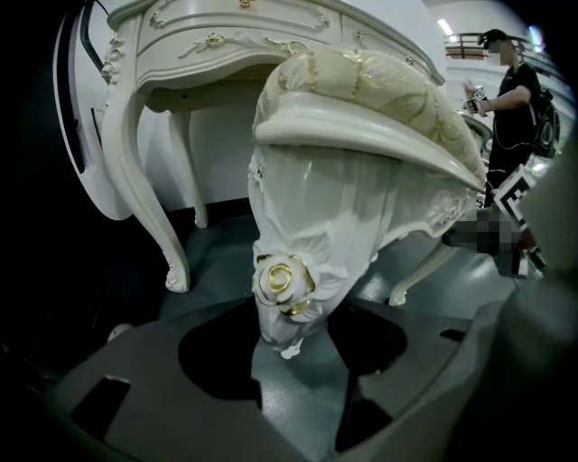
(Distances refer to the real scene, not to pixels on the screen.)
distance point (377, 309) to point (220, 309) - 7.9cm
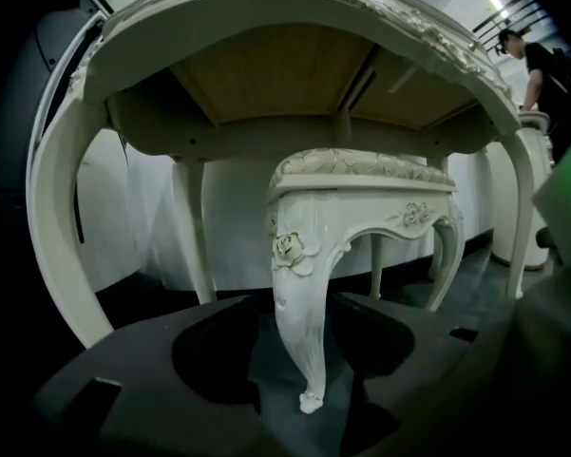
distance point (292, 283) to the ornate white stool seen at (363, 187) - 10.7cm
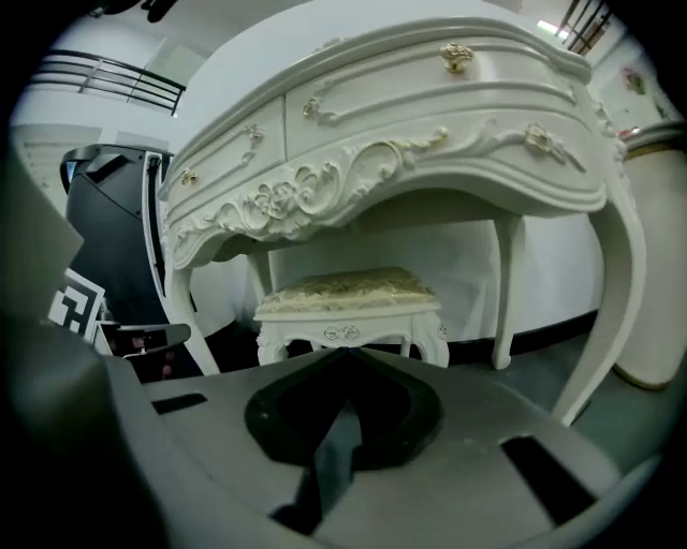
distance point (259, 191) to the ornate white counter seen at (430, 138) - 18.5cm
